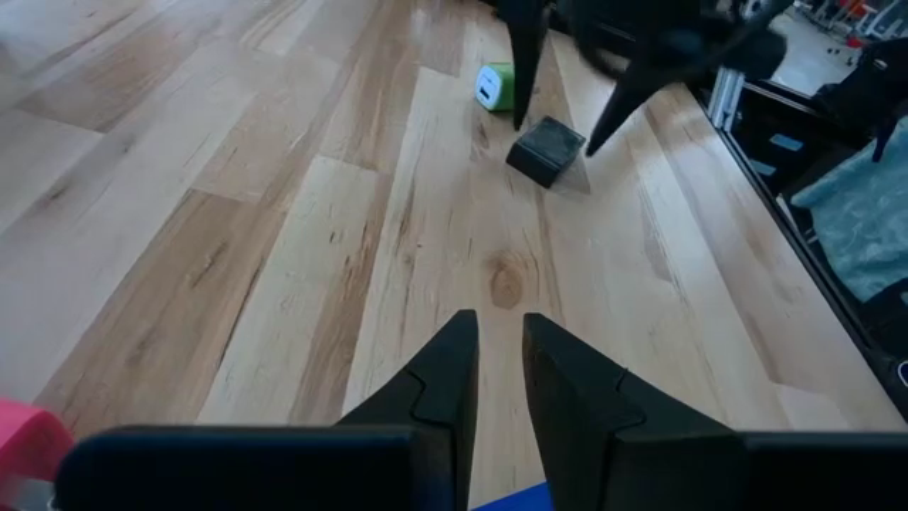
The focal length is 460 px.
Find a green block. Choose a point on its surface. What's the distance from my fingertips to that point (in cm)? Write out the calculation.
Where the fingertips would meet: pixel (499, 339), depth ≈ 11.0 cm
Green block: pixel (494, 85), depth ≈ 33.2 cm
Ahead = object depth − fingertip depth = 33.2 − 11.0 = 22.2 cm
Right of the fingertips ≈ 1.7 cm
Down from the fingertips ≈ -14.4 cm
Straight-line distance = √(ahead² + right² + down²) = √(22.2² + 1.7² + (-14.4)²) = 26.5 cm
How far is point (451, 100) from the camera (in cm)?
33.8
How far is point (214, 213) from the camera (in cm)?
20.1
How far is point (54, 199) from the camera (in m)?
0.180
